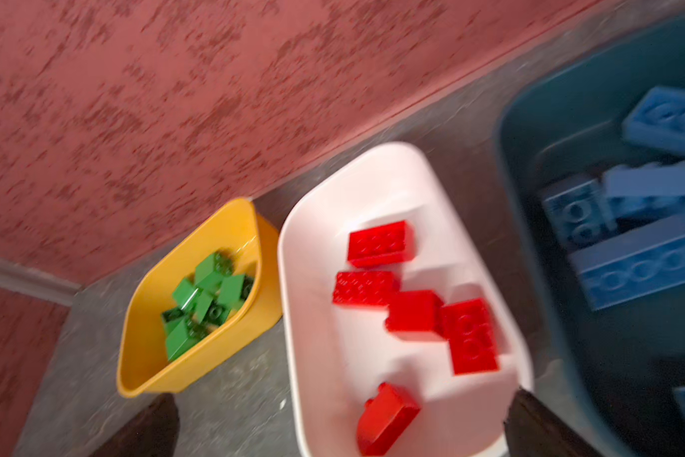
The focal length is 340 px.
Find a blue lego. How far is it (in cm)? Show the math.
Location: (664, 254)
Endpoints: (634, 229), (654, 291)
Size in the image = sqrt((654 - 634)^2 + (291 - 229)^2) = 65 px
Real size ≈ 3.7 cm
Distance = focal length * real size / size in the image = 340 * 3.7 / 65 = 19.4 cm
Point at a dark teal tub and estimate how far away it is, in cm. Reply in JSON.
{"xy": [654, 344], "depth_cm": 19.9}
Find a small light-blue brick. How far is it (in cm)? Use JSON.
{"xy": [680, 121], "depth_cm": 22.6}
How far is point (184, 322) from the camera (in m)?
0.431
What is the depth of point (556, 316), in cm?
18.1
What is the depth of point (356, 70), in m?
0.398
